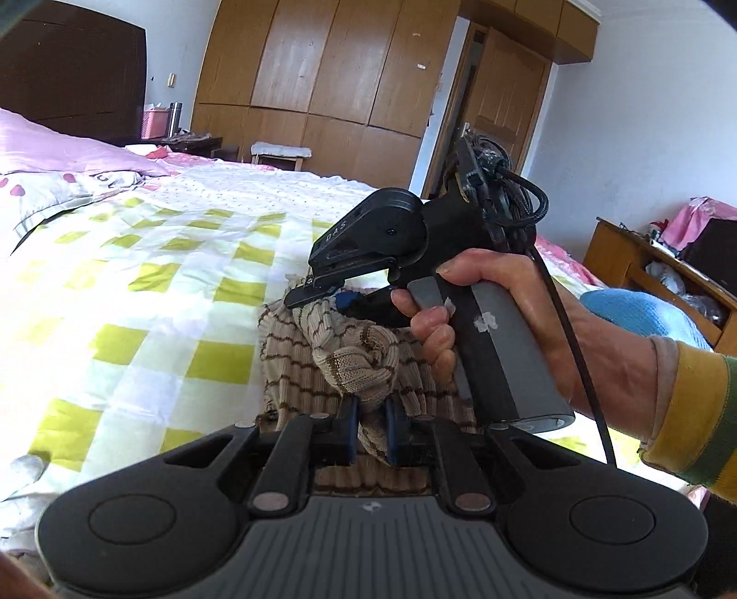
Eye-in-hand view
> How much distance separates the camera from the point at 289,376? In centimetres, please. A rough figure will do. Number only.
20
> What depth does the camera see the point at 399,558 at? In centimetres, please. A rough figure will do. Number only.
5
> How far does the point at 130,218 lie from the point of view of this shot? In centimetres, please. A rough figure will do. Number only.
51
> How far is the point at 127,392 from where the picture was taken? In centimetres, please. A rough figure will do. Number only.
22
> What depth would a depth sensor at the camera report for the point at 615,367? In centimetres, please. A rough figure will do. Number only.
16
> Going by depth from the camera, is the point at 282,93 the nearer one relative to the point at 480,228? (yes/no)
no
